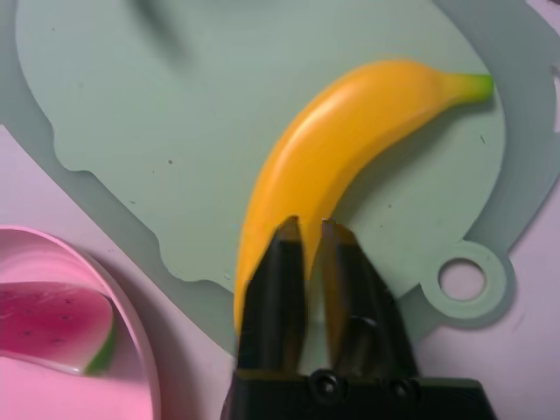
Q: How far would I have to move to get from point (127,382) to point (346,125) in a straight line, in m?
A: 0.18 m
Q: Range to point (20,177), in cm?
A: 23 cm
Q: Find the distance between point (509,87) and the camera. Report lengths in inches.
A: 6 in
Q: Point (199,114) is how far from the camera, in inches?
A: 8 in
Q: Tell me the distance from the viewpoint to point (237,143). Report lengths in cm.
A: 19 cm
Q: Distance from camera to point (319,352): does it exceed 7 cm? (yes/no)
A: yes
